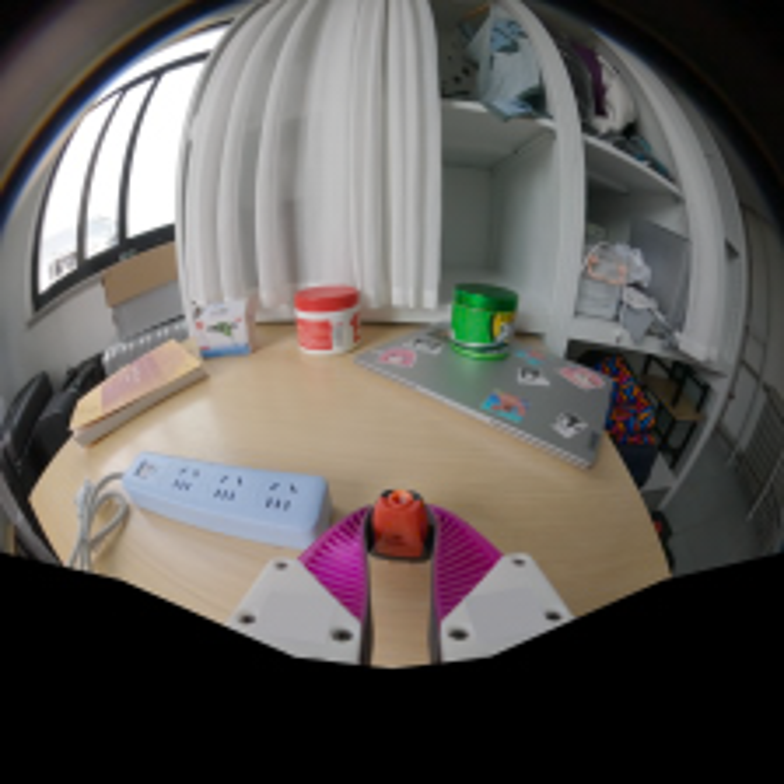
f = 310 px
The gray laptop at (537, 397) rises 2 centimetres from the table.
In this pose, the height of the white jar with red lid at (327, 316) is 9 centimetres.
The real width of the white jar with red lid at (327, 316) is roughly 9 centimetres.
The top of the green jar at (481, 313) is 10 centimetres above the table.
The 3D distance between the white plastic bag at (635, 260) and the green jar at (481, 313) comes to 47 centimetres.
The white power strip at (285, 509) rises 3 centimetres from the table.
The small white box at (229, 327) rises 8 centimetres from the table.
